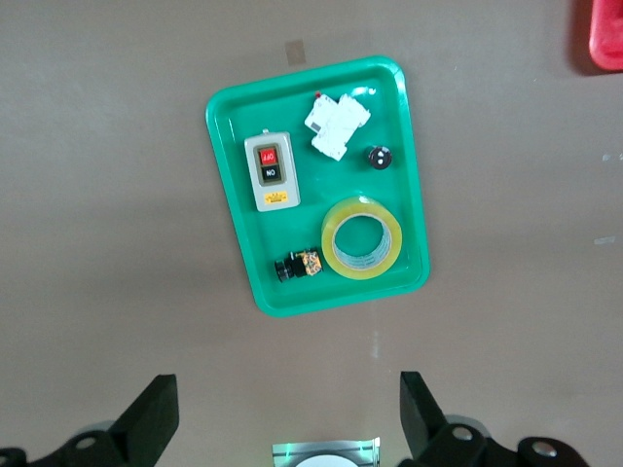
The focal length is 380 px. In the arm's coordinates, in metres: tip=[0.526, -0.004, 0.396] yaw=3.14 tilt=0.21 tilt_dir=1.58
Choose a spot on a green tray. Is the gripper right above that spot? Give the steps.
Green tray: pixel (275, 104)
Spot straight below the gripper: (306, 199)
Error right in the image ≈ -0.038 m
Error up in the image ≈ 0.132 m
Image right, in the arm's axes = (cos(yaw), sin(yaw)) = (cos(3.14), sin(3.14)) = (-1.000, 0.002)
Image up, in the arm's axes = (-sin(yaw), cos(yaw)) = (-0.002, -1.000)
Move = error right * image right + error up * image up = -0.038 * (-1.000, 0.002) + 0.132 * (-0.002, -1.000) = (0.038, -0.132) m
Goal = tip + move = (0.526, -0.004) + (0.038, -0.132) = (0.564, -0.136) m
Length of the move = sqrt(0.038^2 + (-0.132)^2) = 0.137 m
Lined up (within 0.02 m)? 0.137 >= 0.02, so no
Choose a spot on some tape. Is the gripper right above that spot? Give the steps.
Tape: pixel (366, 267)
Spot straight below the gripper: (306, 199)
Error right in the image ≈ 0.084 m
Error up in the image ≈ -0.091 m
Image right, in the arm's axes = (cos(yaw), sin(yaw)) = (cos(3.14), sin(3.14)) = (-1.000, 0.002)
Image up, in the arm's axes = (-sin(yaw), cos(yaw)) = (-0.002, -1.000)
Move = error right * image right + error up * image up = 0.084 * (-1.000, 0.002) + (-0.091) * (-0.002, -1.000) = (-0.084, 0.091) m
Goal = tip + move = (0.526, -0.004) + (-0.084, 0.091) = (0.442, 0.087) m
Length of the move = sqrt((-0.084)^2 + 0.091^2) = 0.124 m
Lined up (within 0.02 m)? 0.124 >= 0.02, so no
